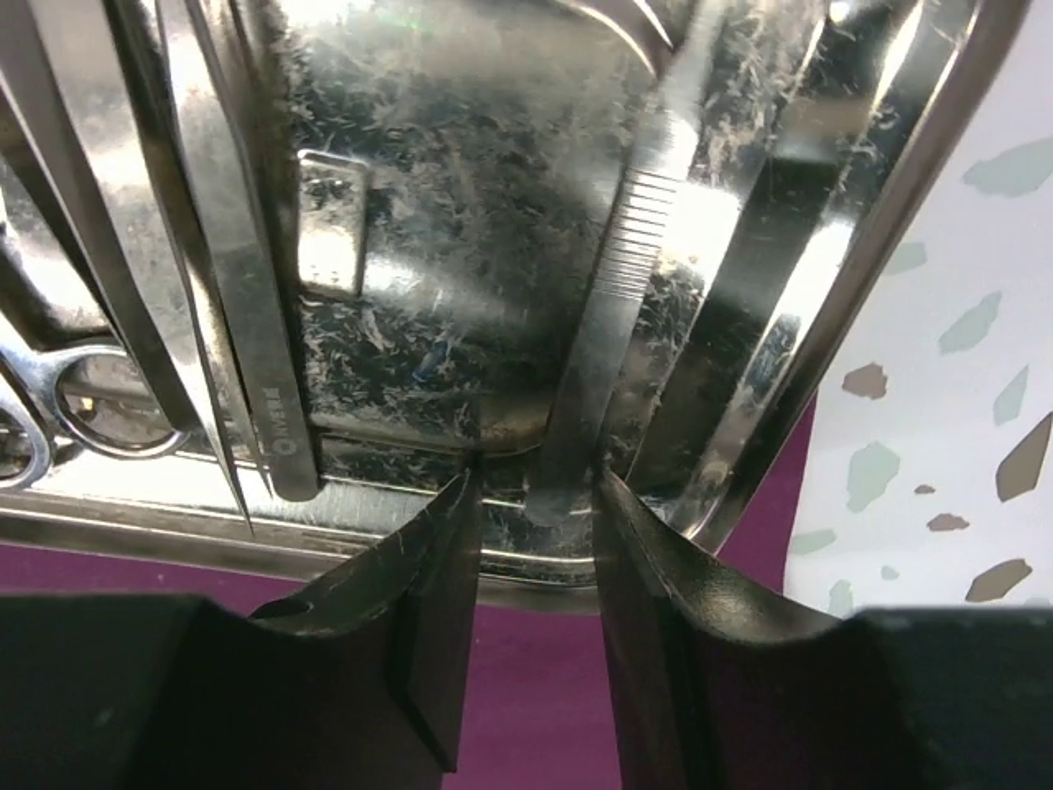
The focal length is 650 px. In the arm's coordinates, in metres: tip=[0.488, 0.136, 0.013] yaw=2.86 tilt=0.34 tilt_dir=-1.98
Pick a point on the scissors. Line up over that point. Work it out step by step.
Scissors: pixel (30, 374)
Going straight down, the gripper lands at: (533, 483)
Offset right in the picture ≈ -0.097 m
Offset up in the picture ≈ 0.033 m
Picture right, in the arm's axes = (cos(yaw), sin(yaw)) = (cos(2.86), sin(2.86)) = (-0.961, 0.278)
Picture up, in the arm's axes = (-sin(yaw), cos(yaw)) = (-0.278, -0.961)
Move = offset right · picture right + offset up · picture up = -0.097 · (-0.961, 0.278) + 0.033 · (-0.278, -0.961) = (0.084, -0.059) m
New position = tip + move = (0.488, 0.136) + (0.084, -0.059) = (0.572, 0.077) m
Length of the move = √(0.084² + (-0.059)²) = 0.103 m
Lined up before the move (within 0.02 m)? 0.103 ≥ 0.02, so no
